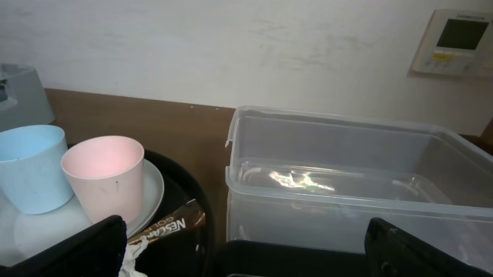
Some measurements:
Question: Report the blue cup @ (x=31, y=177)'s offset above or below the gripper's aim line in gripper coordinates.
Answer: down by 7.2cm

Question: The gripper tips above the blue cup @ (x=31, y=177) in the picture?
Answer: no

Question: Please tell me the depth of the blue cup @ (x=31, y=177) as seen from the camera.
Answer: 25.5cm

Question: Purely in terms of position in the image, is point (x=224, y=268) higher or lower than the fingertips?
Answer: lower

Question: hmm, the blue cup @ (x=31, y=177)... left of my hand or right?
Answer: left

